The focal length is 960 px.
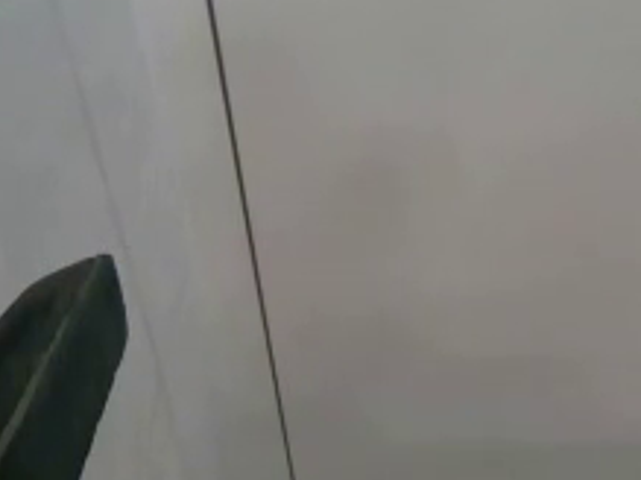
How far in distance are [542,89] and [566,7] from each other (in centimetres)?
4.3

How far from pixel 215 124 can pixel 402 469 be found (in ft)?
0.979

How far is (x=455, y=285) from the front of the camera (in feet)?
1.811

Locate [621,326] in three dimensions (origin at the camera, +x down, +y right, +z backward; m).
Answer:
(0.052, 0.182, -0.558)

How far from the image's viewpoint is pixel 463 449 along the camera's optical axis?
64.9 centimetres

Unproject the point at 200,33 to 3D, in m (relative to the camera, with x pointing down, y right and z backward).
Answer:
(-0.097, -0.056, -0.471)

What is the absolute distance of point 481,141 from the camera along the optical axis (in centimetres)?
48.6

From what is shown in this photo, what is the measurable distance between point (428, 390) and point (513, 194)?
166 mm

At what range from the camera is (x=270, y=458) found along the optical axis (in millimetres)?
666

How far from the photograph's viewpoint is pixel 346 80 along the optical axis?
1.555 feet

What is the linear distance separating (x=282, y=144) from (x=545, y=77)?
0.138 meters

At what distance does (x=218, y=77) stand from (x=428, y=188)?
122 millimetres

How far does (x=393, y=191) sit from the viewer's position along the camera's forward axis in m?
0.513

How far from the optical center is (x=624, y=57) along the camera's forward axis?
1.466 feet

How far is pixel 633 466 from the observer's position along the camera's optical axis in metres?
0.645

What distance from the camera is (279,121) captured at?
1.620 ft

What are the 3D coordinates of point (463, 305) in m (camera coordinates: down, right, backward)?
(0.039, 0.086, -0.562)

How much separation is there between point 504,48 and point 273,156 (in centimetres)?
13.3
